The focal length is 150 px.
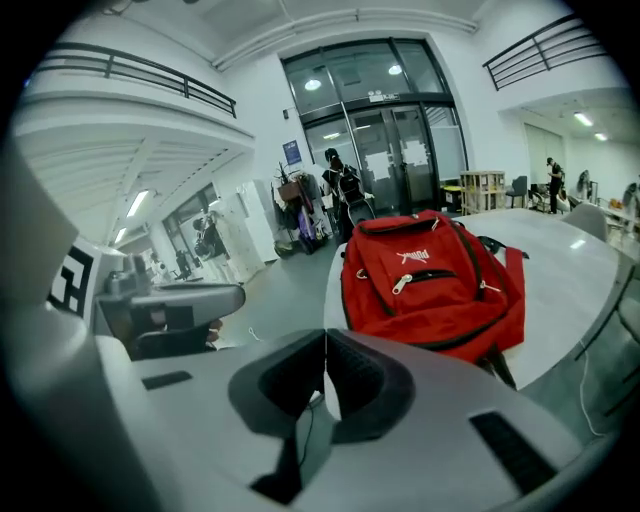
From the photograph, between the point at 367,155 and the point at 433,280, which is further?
the point at 367,155

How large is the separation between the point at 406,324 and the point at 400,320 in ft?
0.043

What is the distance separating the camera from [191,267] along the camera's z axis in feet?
8.247

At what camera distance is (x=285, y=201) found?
241.1 centimetres

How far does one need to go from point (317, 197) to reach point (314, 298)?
1849mm

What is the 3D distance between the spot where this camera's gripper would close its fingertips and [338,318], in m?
0.216

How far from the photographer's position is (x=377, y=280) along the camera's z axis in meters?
0.297

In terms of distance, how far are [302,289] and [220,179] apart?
3.030 metres

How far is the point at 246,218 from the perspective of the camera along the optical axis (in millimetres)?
2685

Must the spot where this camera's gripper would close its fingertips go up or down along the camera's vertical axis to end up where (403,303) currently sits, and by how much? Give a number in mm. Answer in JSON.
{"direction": "down", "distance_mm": 31}

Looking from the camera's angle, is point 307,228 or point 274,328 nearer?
point 274,328

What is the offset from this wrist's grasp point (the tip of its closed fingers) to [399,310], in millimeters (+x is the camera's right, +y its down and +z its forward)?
(134, 42, 133)

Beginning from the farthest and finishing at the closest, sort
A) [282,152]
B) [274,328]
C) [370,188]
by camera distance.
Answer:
[370,188], [282,152], [274,328]

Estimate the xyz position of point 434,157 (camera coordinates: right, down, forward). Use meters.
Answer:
(2.251, -2.042, 2.429)

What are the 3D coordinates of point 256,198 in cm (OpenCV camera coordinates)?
(-127.0, -103.9, 252.1)

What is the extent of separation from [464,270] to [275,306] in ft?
5.745

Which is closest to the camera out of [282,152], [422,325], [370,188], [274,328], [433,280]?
[422,325]

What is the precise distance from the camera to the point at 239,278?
8.917ft

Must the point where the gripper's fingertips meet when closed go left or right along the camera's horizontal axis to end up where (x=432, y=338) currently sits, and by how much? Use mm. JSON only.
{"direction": "right", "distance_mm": 164}

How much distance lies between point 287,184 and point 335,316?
2.438m

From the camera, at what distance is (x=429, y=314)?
0.202m

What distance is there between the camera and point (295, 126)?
7.374 ft

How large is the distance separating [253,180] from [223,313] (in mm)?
2970

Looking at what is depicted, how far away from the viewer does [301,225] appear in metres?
2.545

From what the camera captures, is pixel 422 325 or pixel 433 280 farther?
pixel 433 280

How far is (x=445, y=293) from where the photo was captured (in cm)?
21.9

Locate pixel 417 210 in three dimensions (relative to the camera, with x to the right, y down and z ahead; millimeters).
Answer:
(1992, -984, 2953)
